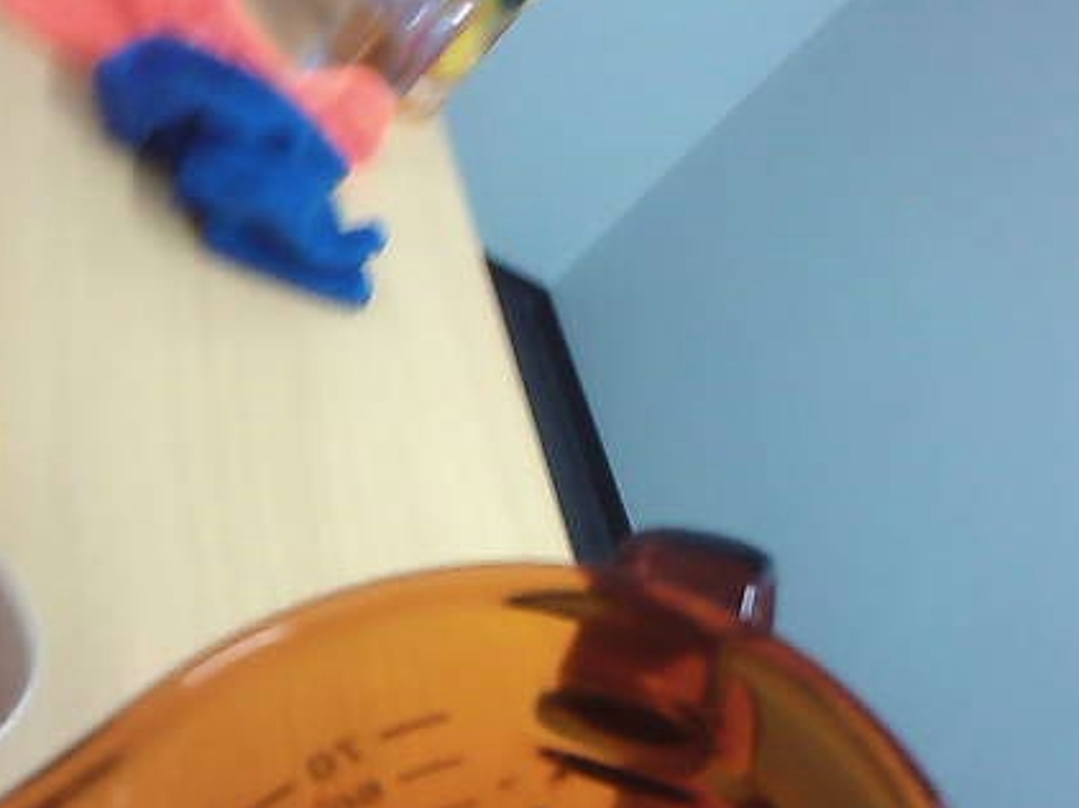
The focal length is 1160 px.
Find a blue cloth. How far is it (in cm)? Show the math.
Location: (249, 159)
Edges: (196, 214), (306, 119)
Size in the image = sqrt((306 - 196)**2 + (214 - 119)**2) = 145 px
Real size ~ 7.6 cm
Depth = focal length * real size / size in the image = 1160 * 7.6 / 145 = 60.8 cm
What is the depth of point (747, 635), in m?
0.08
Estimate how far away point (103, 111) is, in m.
0.60
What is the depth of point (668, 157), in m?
2.48
